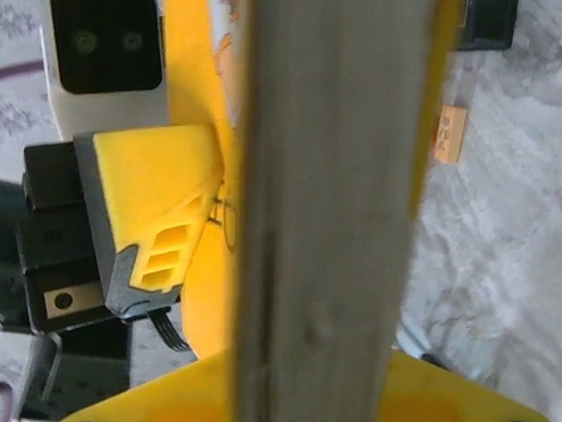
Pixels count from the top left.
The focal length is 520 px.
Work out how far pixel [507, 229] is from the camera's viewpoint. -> Approximately 47 cm.
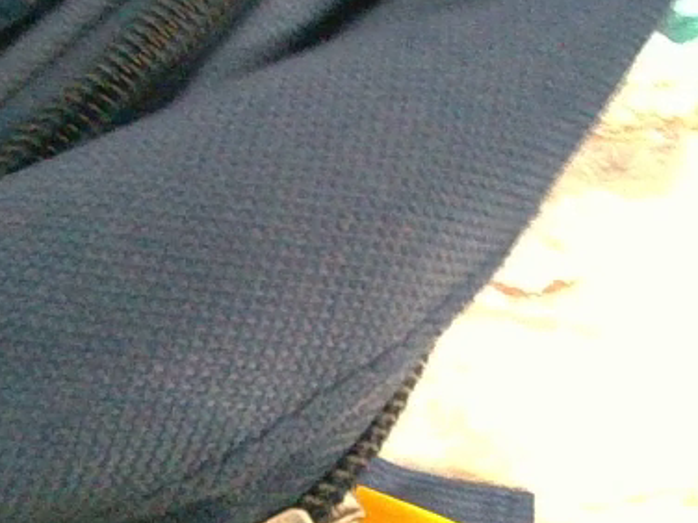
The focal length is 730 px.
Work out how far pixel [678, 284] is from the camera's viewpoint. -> Approximately 28 cm.
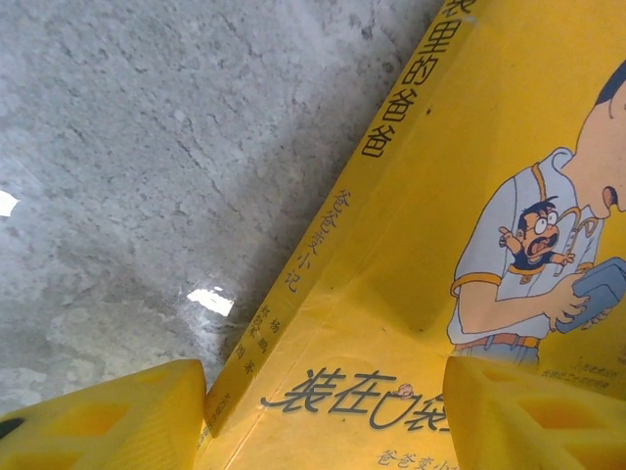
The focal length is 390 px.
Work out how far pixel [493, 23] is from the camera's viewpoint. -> Approximately 7 cm.
